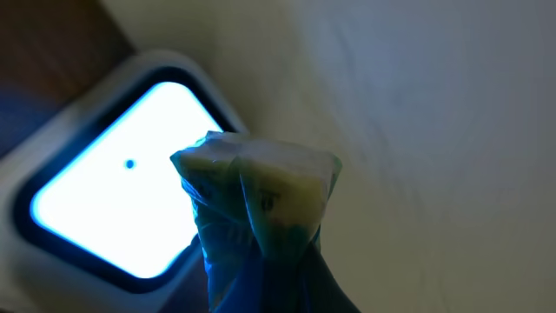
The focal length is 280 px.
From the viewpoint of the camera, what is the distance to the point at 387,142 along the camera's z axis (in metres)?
0.177

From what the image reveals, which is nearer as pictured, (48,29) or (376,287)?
(48,29)

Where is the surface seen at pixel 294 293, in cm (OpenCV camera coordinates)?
(0.5, 3.6, 7.4)

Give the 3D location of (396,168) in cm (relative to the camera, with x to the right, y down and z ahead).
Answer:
(8.0, 0.9, 18.7)

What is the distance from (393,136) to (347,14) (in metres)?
0.077

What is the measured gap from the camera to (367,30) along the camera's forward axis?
140 millimetres

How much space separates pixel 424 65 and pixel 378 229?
0.140m

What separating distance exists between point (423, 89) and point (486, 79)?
0.027 meters

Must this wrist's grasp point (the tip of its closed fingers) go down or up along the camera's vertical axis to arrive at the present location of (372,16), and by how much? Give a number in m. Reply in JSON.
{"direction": "up", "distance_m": 0.102}

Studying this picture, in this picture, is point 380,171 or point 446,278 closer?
point 380,171

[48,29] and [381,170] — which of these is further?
[381,170]

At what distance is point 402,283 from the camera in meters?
0.263

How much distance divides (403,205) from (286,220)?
0.163 m

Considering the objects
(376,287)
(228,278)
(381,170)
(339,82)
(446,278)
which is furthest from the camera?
(376,287)

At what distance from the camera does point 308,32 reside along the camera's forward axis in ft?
0.496

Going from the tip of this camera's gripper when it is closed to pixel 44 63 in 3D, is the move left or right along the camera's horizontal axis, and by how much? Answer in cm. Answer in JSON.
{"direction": "left", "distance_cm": 11.9}

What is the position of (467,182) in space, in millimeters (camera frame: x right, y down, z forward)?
(119, 17, 174)

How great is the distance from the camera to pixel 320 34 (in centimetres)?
14.9

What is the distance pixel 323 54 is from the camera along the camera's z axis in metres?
0.156

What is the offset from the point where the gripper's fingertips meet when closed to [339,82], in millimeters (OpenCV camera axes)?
(37, -77, 68)

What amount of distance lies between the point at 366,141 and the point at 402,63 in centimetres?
5.5

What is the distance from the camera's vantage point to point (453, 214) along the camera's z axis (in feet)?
0.635

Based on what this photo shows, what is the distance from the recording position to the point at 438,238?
214mm

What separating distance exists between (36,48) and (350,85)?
167 millimetres

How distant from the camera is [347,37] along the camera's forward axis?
5.73 inches

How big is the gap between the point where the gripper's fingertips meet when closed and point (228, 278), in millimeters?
20

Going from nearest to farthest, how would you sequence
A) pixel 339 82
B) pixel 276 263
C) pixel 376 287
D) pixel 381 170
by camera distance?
pixel 276 263 → pixel 339 82 → pixel 381 170 → pixel 376 287
